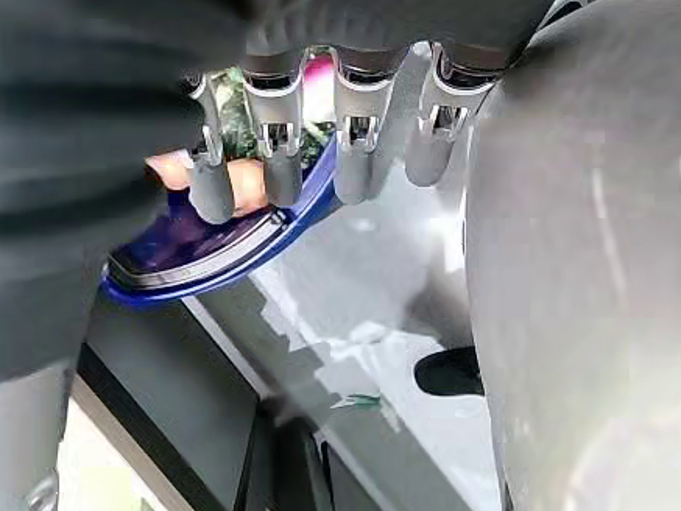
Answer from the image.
Would pixel <81, 471> be more than 8 inches from the camera in this shot? Return JSON.
Answer: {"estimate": true}
Estimate the camera's range to pixel <627, 346>. Measure in inches. Return JSON.
Answer: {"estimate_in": 3.0}
Depth to pixel <449, 348>, please. Measure in inches. Return JSON.
Answer: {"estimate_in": 28.4}
Along the viewing direction, how far away is pixel <405, 209>? Measure in inches. Return JSON.
Answer: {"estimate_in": 25.6}
